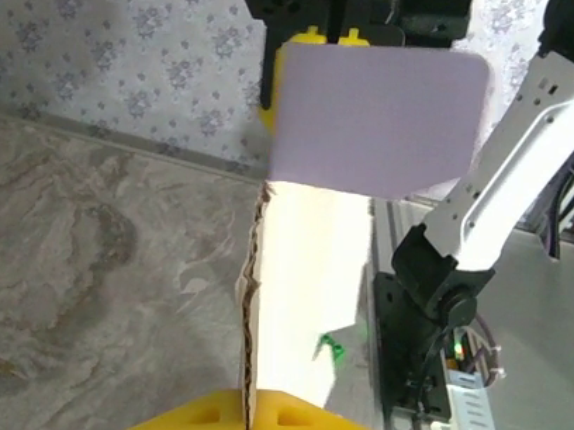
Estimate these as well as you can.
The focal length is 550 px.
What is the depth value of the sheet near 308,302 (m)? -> 0.114 meters
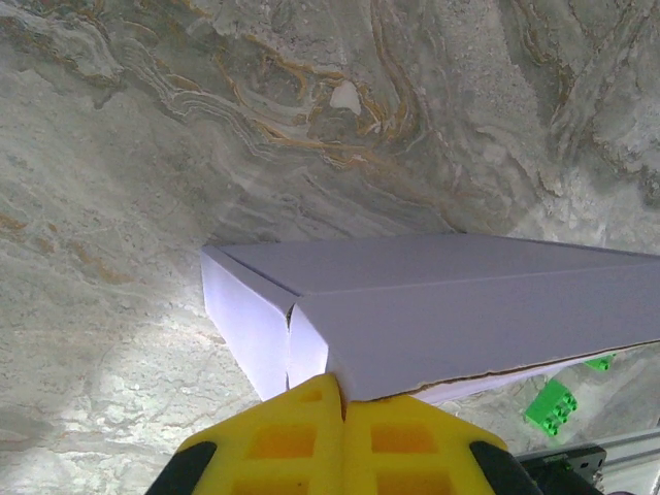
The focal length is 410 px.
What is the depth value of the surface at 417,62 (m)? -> 0.262 meters
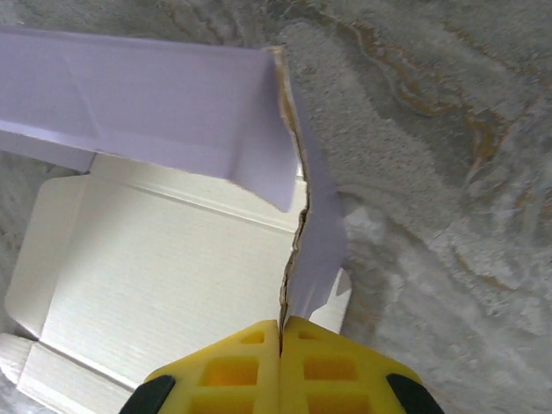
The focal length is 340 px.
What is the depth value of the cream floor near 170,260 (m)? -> 0.252 meters
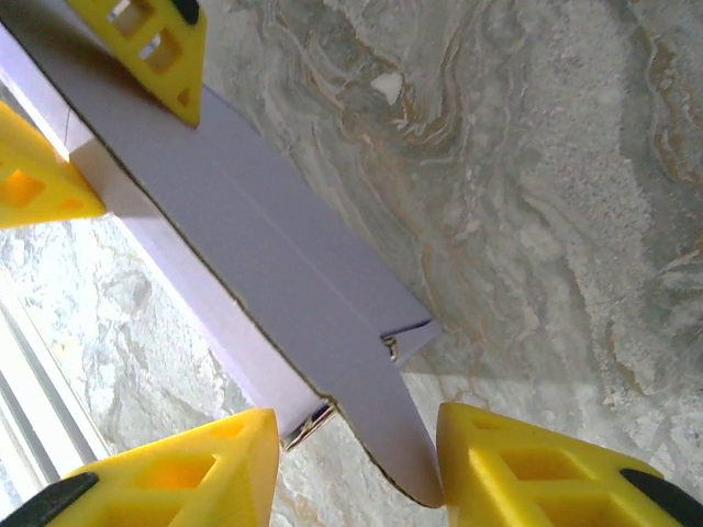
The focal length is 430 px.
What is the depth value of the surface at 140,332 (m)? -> 0.286 meters
